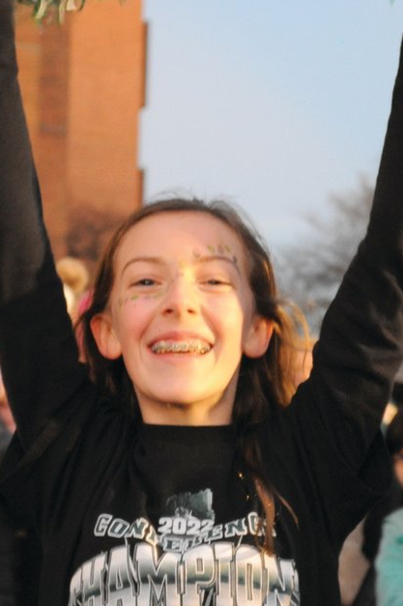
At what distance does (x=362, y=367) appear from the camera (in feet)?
6.38

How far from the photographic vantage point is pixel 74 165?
36.1m

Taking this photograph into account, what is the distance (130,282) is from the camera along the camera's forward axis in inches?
79.5

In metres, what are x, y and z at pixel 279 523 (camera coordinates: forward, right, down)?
(1.89, 0.11, 0.32)

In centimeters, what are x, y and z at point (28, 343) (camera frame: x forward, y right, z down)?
(199, -27, 6)

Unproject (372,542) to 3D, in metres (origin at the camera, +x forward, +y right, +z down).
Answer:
(4.47, 0.59, 0.83)

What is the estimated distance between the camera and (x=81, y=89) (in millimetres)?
36483

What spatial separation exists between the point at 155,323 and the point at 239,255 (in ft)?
0.67

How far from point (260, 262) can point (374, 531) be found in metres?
2.56

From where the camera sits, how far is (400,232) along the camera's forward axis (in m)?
1.88

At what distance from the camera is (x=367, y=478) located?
1.96m

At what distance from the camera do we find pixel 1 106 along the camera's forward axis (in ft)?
6.38

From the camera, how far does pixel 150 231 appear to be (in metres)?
2.05

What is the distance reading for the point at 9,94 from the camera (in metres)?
1.96

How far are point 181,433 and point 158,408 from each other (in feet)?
0.20

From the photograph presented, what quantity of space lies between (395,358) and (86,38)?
36071 mm

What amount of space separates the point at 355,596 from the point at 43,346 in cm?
277

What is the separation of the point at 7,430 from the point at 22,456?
2494mm
